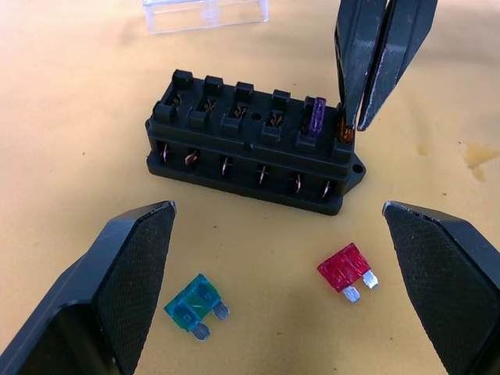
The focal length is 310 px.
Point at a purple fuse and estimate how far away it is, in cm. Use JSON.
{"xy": [314, 117], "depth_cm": 13.4}
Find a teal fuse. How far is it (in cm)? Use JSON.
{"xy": [193, 306], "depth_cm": 11.8}
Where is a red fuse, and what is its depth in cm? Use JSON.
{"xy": [347, 269], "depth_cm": 12.5}
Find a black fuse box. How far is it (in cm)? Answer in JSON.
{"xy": [250, 160], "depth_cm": 14.1}
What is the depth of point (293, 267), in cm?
13.0
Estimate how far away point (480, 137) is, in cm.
16.7
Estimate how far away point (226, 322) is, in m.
0.118
